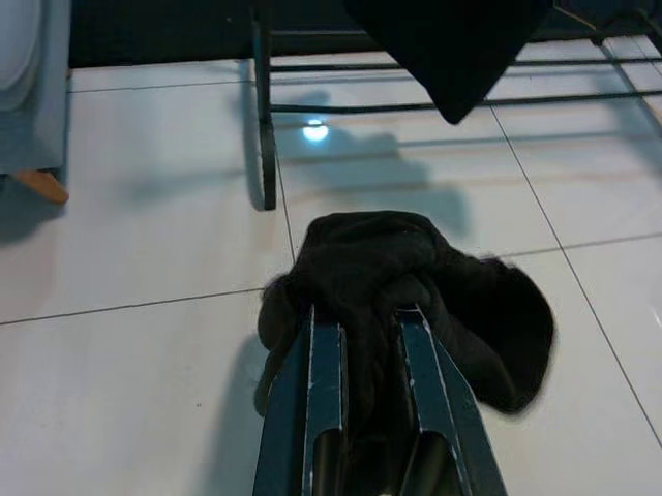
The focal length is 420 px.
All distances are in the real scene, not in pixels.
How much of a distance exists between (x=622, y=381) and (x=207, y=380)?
2.560 feet

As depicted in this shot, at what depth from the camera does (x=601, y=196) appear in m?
0.999

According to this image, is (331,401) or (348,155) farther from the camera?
(348,155)

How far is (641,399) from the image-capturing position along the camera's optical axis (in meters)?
0.789

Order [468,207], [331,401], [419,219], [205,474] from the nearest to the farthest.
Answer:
[331,401] < [419,219] < [205,474] < [468,207]

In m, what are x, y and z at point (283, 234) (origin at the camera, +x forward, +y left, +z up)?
(0.872, 0.104, 0.022)

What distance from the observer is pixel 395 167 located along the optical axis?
38.55 inches

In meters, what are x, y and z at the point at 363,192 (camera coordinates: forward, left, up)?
(0.937, -0.066, 0.115)

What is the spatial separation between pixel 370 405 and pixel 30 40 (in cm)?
74.0

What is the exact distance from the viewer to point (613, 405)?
77.6 centimetres

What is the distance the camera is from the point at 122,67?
1057 mm

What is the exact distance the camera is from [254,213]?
0.888 m

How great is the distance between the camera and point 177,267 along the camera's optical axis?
818 millimetres

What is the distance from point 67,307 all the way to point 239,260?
321 millimetres

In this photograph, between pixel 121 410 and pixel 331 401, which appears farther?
pixel 121 410

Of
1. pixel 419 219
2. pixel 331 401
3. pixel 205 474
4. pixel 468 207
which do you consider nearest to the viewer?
pixel 331 401

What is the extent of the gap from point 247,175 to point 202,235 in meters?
0.175

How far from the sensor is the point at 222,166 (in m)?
0.938

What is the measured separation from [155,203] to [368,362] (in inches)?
35.02

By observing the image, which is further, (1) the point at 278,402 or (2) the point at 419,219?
(2) the point at 419,219

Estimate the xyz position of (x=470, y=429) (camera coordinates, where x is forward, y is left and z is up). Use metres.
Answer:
(0.068, -0.022, -0.030)

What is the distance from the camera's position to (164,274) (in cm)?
81.0

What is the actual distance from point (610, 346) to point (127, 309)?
94.2cm
